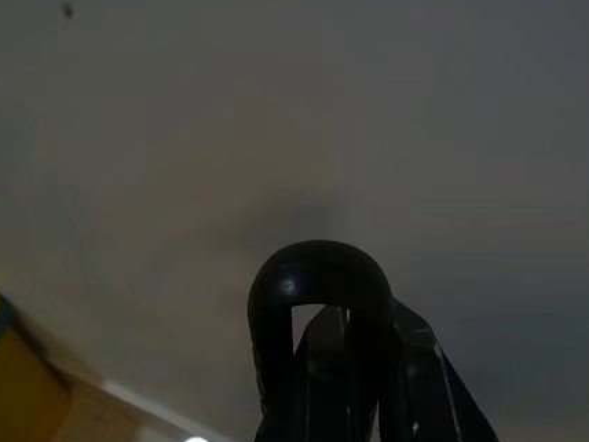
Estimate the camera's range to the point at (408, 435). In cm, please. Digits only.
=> 6.9
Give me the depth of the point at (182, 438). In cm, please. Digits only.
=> 81.1
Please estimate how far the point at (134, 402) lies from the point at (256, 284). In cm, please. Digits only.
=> 79.3
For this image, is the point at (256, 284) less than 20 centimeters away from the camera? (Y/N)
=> Y
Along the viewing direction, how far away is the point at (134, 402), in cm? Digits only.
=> 80.5
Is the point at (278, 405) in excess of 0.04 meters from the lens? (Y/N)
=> Y
